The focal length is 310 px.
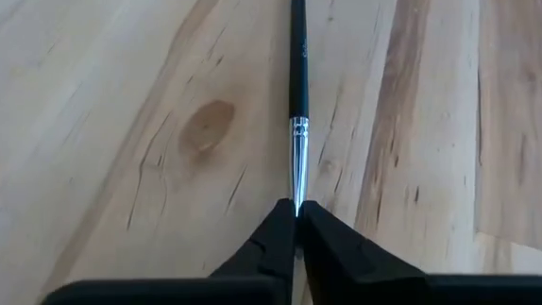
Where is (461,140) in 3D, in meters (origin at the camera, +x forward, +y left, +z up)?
(0.112, -0.070, 0.004)

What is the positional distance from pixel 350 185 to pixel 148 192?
0.216ft

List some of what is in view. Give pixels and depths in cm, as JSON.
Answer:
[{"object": "thin dark-handled brush", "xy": [296, 66], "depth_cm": 11.6}]

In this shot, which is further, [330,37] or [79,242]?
[330,37]

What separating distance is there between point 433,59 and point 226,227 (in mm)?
105

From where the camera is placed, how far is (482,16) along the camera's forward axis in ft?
0.443

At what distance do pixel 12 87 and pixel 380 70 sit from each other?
0.134m

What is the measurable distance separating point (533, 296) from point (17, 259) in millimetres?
117

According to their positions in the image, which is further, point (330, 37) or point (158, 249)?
point (330, 37)

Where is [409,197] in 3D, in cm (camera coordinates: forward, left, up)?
(10.2, -4.6, -1.5)

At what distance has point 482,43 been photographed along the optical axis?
129 millimetres

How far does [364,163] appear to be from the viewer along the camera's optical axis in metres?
0.106

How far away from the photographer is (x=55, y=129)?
0.102 meters

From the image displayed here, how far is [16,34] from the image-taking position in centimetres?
11.5

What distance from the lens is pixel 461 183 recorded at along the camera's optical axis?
105mm

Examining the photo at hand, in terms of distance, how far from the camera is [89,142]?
10.2 cm

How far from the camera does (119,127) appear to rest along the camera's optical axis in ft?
0.342
